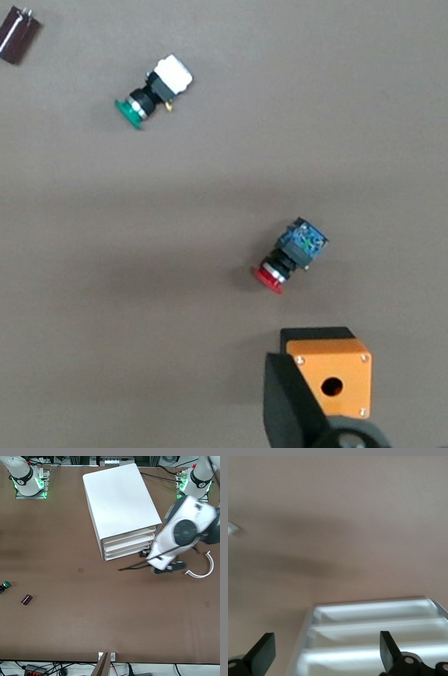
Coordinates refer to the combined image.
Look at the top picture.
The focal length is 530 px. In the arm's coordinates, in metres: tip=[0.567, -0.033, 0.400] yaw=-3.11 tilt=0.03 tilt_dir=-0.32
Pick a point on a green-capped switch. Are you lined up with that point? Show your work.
Green-capped switch: at (153, 92)
Going straight down, the gripper lands at: (145, 188)
Offset right in the picture ≈ 0.009 m
Offset up in the picture ≈ 0.099 m
Picture right, in the arm's axes = (cos(yaw), sin(yaw)) = (cos(-3.11), sin(-3.11)) = (-1.000, -0.032)
Picture up, in the arm's axes = (-sin(yaw), cos(yaw)) = (0.032, -1.000)
Move = offset right × picture right + offset up × picture up = 0.009 × (-1.000, -0.032) + 0.099 × (0.032, -1.000) = (-0.006, -0.099) m
Goal = tip + move = (0.567, -0.033) + (-0.006, -0.099) = (0.561, -0.132) m
Length of the move = √((-0.006)² + (-0.099)²) = 0.099 m
Lined up (within 0.02 m)? 0.099 ≥ 0.02, so no
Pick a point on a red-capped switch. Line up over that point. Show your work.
Red-capped switch: at (289, 254)
Going straight down, the gripper lands at: (145, 188)
Offset right in the picture ≈ 0.147 m
Offset up in the picture ≈ -0.067 m
Picture right, in the arm's axes = (cos(yaw), sin(yaw)) = (cos(-3.11), sin(-3.11)) = (-1.000, -0.032)
Picture up, in the arm's axes = (-sin(yaw), cos(yaw)) = (0.032, -1.000)
Move = offset right × picture right + offset up × picture up = 0.147 × (-1.000, -0.032) + (-0.067) × (0.032, -1.000) = (-0.149, 0.062) m
Goal = tip + move = (0.567, -0.033) + (-0.149, 0.062) = (0.418, 0.029) m
Length of the move = √((-0.149)² + 0.062²) = 0.161 m
Lined up already (within 0.02 m)? 0.161 ≥ 0.02, so no
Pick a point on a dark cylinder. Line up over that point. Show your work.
Dark cylinder: at (15, 34)
Going straight down, the gripper lands at: (145, 188)
Offset right in the picture ≈ -0.125 m
Offset up in the picture ≈ 0.159 m
Picture right, in the arm's axes = (cos(yaw), sin(yaw)) = (cos(-3.11), sin(-3.11)) = (-1.000, -0.032)
Picture up, in the arm's axes = (-sin(yaw), cos(yaw)) = (0.032, -1.000)
Move = offset right × picture right + offset up × picture up = -0.125 × (-1.000, -0.032) + 0.159 × (0.032, -1.000) = (0.130, -0.155) m
Goal = tip + move = (0.567, -0.033) + (0.130, -0.155) = (0.697, -0.188) m
Length of the move = √(0.130² + (-0.155)²) = 0.202 m
Lined up already (within 0.02 m)? 0.202 ≥ 0.02, so no
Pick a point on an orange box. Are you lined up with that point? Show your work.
Orange box: at (330, 374)
Going straight down, the gripper lands at: (145, 188)
Offset right in the picture ≈ 0.182 m
Offset up in the picture ≈ -0.184 m
Picture right, in the arm's axes = (cos(yaw), sin(yaw)) = (cos(-3.11), sin(-3.11)) = (-1.000, -0.032)
Picture up, in the arm's axes = (-sin(yaw), cos(yaw)) = (0.032, -1.000)
Move = offset right × picture right + offset up × picture up = 0.182 × (-1.000, -0.032) + (-0.184) × (0.032, -1.000) = (-0.188, 0.178) m
Goal = tip + move = (0.567, -0.033) + (-0.188, 0.178) = (0.379, 0.145) m
Length of the move = √((-0.188)² + 0.178²) = 0.259 m
Lined up (within 0.02 m)? 0.259 ≥ 0.02, so no
